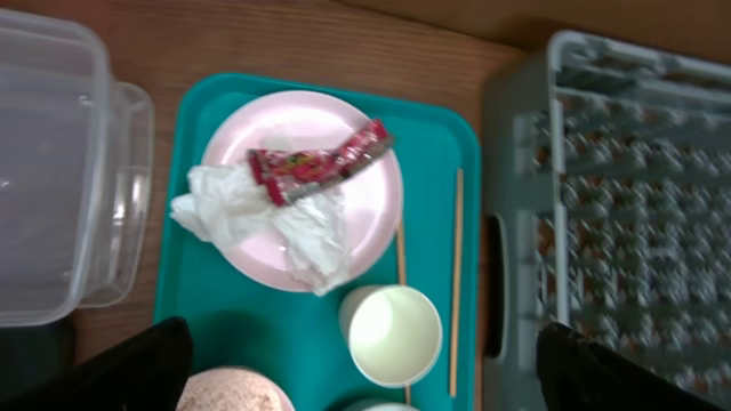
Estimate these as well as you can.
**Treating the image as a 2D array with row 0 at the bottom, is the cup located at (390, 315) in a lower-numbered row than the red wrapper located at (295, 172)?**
yes

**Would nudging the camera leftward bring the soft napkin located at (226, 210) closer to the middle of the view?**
yes

